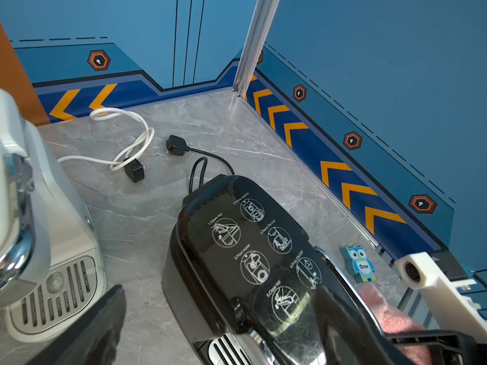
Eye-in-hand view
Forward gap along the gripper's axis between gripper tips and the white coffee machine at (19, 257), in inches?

1.4

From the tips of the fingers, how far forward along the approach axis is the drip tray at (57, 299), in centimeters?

12.4

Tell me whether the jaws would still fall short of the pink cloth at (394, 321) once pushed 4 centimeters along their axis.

Yes

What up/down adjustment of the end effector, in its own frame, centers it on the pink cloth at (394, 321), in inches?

down by 4.8

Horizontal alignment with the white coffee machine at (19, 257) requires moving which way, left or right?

left

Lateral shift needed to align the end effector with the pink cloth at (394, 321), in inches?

right by 6.8

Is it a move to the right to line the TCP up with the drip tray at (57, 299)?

No

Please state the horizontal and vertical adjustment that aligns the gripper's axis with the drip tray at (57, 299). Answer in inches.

left by 9.1, then down by 7.3

